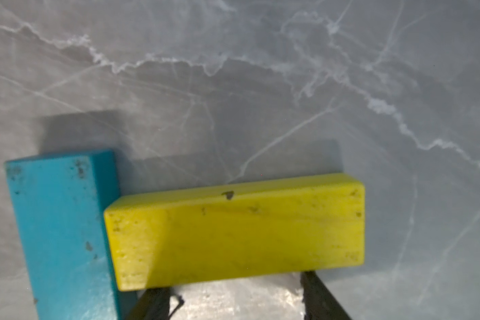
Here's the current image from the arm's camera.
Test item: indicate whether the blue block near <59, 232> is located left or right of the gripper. left
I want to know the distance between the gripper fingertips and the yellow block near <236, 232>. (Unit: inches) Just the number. 1.2
